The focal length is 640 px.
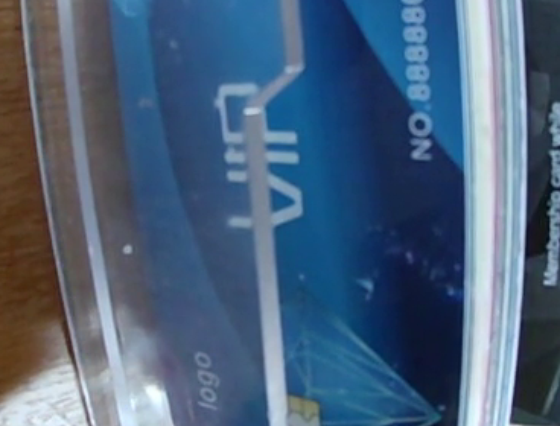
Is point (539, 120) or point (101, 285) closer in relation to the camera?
point (539, 120)

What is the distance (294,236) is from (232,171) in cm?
1.1

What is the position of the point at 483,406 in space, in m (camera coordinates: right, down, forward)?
(0.027, 0.026, 0.080)

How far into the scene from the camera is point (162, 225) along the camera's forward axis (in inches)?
3.67

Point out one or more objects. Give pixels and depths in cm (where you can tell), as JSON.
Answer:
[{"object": "credit cards", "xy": [356, 174], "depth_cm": 7.5}, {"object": "clear rack", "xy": [67, 128]}]

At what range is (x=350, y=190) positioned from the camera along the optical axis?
0.076m

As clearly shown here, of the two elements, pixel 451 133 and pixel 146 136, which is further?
pixel 146 136

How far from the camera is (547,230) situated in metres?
0.086

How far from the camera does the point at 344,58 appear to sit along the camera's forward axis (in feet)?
0.230

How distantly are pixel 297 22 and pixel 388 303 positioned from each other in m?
0.036

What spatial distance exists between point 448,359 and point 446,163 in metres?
0.025

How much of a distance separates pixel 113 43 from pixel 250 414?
5.8 cm

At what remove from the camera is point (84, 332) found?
108 mm

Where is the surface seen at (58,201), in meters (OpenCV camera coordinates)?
(-0.036, -0.001, 0.101)

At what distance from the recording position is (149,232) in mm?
96

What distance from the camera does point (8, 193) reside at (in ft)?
0.314

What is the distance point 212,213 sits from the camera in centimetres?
8.5

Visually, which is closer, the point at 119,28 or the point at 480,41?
the point at 480,41
